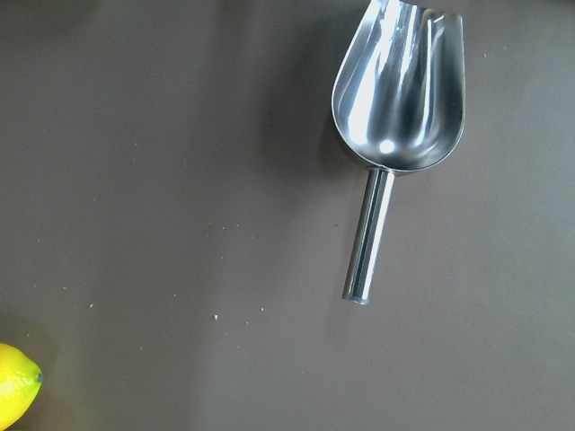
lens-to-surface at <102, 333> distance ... 0.330 metres
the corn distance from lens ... not visible
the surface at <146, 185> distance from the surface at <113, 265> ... 0.069 metres
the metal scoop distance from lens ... 0.313 metres
